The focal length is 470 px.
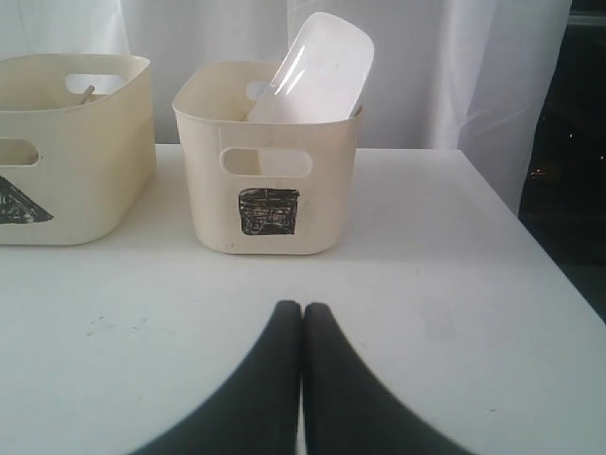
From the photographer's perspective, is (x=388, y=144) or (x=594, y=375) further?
(x=388, y=144)

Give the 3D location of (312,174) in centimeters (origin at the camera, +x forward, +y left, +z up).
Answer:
(40.3, -0.9, 3.0)

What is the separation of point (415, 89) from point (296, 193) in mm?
421

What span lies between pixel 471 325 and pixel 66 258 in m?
0.38

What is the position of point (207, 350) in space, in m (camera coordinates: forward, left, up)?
(0.350, 0.070, -0.105)

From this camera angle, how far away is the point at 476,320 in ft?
1.27

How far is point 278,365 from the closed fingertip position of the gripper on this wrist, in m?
0.04

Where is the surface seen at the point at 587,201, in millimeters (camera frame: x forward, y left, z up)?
(1746, -1056, 31)

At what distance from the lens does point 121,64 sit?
615 millimetres

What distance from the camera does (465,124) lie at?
29.46 inches

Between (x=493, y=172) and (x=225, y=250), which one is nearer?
(x=225, y=250)

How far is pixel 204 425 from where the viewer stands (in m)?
0.07

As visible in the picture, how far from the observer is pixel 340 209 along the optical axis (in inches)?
17.62

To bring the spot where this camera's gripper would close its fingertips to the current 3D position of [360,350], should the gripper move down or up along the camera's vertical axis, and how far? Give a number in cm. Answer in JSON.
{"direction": "down", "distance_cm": 7.4}

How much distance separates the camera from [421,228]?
517 millimetres

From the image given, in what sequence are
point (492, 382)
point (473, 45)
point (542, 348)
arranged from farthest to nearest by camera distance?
point (473, 45), point (542, 348), point (492, 382)

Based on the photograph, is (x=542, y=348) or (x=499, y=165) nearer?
(x=542, y=348)

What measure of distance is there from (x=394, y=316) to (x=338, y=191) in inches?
4.74

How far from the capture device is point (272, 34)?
0.71 m

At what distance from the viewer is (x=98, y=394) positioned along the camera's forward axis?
0.31 metres

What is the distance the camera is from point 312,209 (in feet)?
1.40

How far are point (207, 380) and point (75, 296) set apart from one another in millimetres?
154

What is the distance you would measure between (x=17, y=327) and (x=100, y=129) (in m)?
0.18

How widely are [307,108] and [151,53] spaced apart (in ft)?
1.08

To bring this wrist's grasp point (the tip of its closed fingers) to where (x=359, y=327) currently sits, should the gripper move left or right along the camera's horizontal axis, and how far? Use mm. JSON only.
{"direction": "right", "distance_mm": 46}

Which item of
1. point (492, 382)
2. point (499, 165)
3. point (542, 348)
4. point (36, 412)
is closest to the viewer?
point (36, 412)

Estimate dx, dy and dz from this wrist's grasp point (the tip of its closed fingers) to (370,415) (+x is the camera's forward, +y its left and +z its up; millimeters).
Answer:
(-51, -11, 2)
